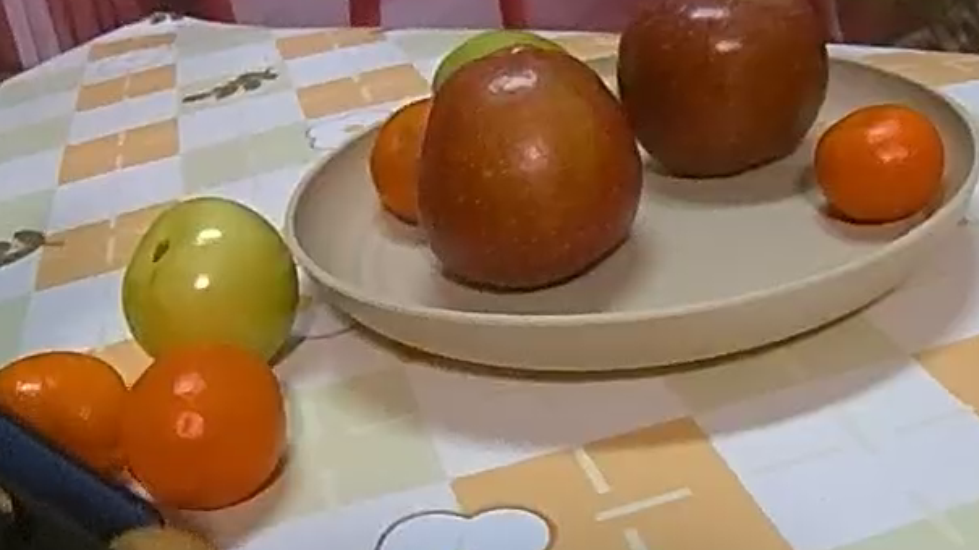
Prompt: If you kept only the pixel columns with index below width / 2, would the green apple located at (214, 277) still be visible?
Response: Yes

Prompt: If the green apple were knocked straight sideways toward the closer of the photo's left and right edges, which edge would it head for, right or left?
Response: Left

